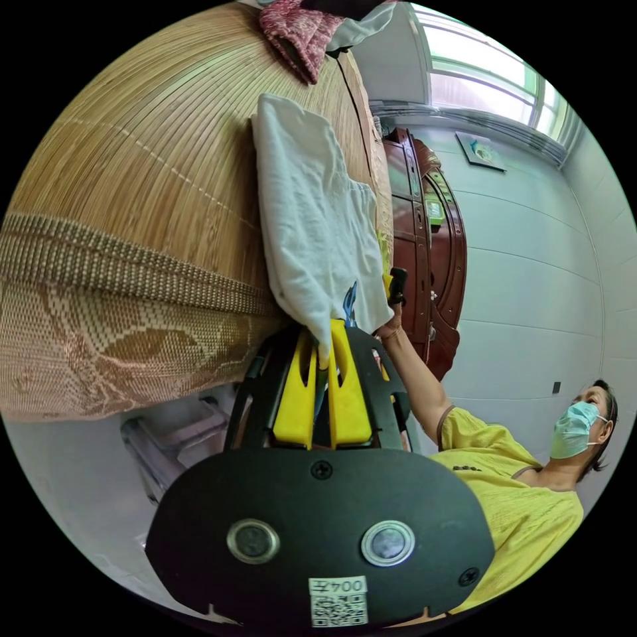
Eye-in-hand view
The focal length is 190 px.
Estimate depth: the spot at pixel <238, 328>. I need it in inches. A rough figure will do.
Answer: That's 5 in.
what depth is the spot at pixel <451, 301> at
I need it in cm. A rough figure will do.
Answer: Estimated at 138 cm.
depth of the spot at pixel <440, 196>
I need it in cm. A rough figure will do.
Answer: It's roughly 141 cm from the lens.
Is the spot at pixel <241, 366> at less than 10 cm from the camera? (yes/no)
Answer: no
